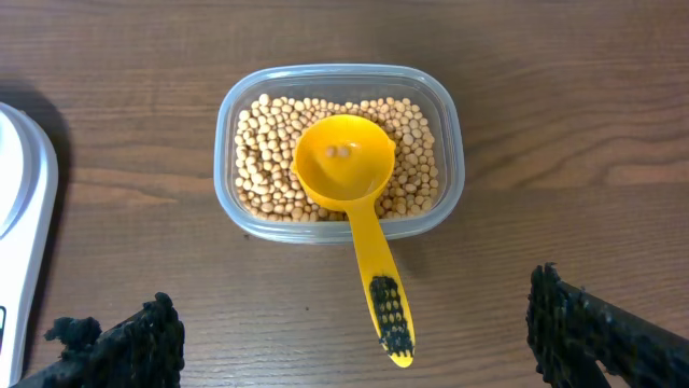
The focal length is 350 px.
Operator: How close are the fingertips to the yellow plastic long-handled scoop, distance-wise, in inches? Digits only.
Robot: 6.6
Operator: How close are the fingertips to the container @ (x=340, y=84), distance-wise, in inches? Digits only.
Robot: 7.5
